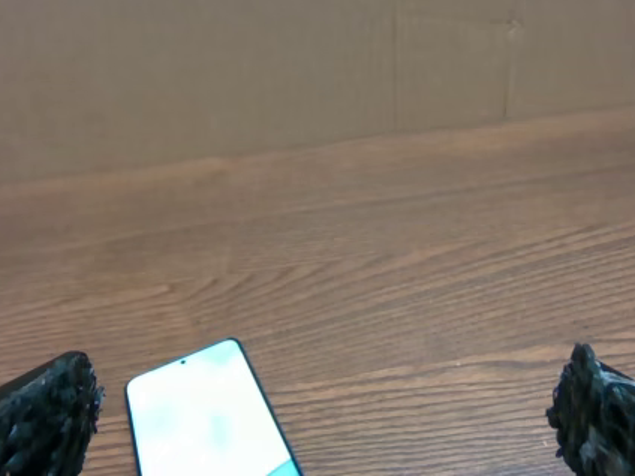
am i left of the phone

nope

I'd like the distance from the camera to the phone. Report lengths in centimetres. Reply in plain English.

The distance between the lens and the phone is 26.7 cm.

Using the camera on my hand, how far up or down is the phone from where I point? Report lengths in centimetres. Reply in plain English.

In the gripper's frame, the phone sits relative to its pointing line, up or down, at 15.5 cm down.

